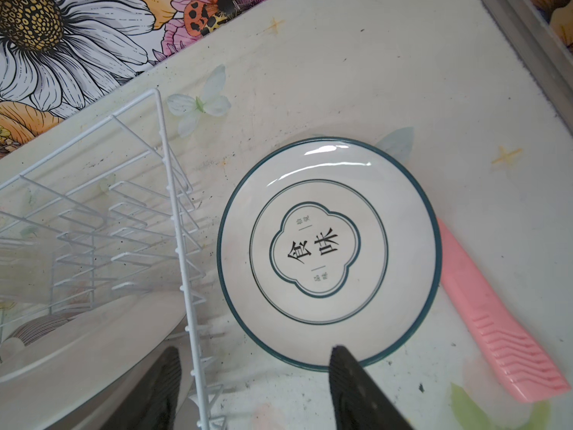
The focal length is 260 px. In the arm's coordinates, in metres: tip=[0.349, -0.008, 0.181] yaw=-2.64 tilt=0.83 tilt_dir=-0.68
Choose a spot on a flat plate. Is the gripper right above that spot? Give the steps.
Flat plate: at (328, 249)
Going straight down, the gripper lands at: (317, 321)
Gap right in the image ≈ 0.013 m
Gap up in the image ≈ 0.060 m
Image right, in the arm's axes = (cos(yaw), sin(yaw)) = (cos(-2.64), sin(-2.64)) = (-0.877, -0.481)
Image up, in the arm's axes = (-sin(yaw), cos(yaw)) = (0.481, -0.877)
Move = gap right × image right + gap up × image up = 0.013 × (-0.877, -0.481) + 0.060 × (0.481, -0.877) = (0.017, -0.059) m
Goal = tip + move = (0.349, -0.008) + (0.017, -0.059) = (0.366, -0.067) m
Distance to move = √(0.017² + (-0.059)²) = 0.061 m
Lined up (within 0.02 m)? 0.061 ≥ 0.02, so no
